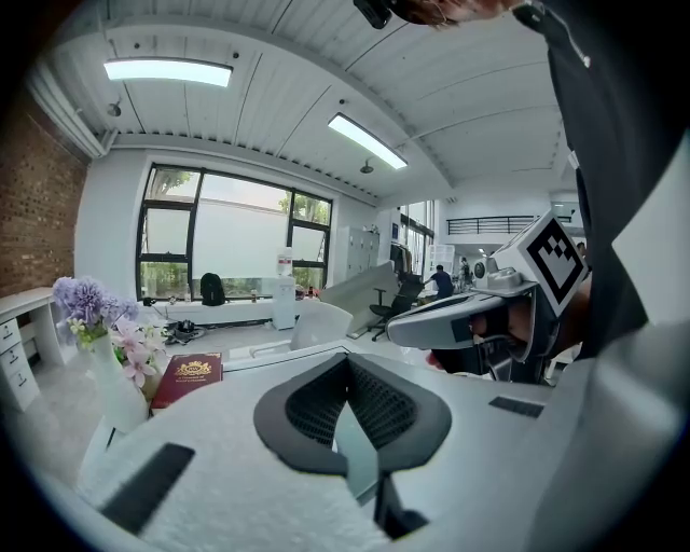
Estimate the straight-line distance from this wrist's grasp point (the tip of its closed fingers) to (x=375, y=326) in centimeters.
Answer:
298.6

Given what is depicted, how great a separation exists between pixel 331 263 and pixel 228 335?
2.412 m

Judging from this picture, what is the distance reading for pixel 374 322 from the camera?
3.121 m

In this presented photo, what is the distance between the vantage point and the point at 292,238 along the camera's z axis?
10.373ft

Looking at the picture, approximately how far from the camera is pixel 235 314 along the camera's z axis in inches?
90.79

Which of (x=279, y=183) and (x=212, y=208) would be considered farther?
(x=279, y=183)

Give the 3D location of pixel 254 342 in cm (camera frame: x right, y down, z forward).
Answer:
(-123.2, 92.8, 198.8)

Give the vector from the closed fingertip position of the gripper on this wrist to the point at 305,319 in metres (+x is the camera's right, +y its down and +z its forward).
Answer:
(-0.278, 0.257, 0.982)

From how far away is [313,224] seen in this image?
3.381 m

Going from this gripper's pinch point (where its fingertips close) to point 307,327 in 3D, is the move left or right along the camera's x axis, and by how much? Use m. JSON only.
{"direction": "left", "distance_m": 0.254}

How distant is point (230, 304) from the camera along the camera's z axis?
2.277 meters

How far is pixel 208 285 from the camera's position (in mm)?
2002

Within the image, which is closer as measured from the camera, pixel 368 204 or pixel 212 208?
pixel 212 208

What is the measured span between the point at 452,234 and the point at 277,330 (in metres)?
6.859

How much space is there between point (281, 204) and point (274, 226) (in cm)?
48.7

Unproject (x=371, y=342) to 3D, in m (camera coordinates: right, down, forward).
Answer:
(0.401, 1.008, 2.317)

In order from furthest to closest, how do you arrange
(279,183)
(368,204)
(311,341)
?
(368,204), (279,183), (311,341)

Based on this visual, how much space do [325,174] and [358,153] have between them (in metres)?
0.968

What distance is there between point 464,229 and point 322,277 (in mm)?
5767

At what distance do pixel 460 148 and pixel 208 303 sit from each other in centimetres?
441.9

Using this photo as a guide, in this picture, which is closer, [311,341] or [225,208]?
[311,341]

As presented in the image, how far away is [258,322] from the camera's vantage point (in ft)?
8.414

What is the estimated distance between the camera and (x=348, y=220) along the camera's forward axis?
3.636 metres

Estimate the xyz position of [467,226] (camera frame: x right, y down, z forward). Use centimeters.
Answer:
(476.4, -187.2, 532.0)

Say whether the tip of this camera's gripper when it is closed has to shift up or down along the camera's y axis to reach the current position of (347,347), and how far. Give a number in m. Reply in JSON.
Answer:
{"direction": "down", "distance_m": 0.245}

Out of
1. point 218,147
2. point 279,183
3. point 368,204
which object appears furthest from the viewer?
point 368,204

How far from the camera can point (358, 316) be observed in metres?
2.930
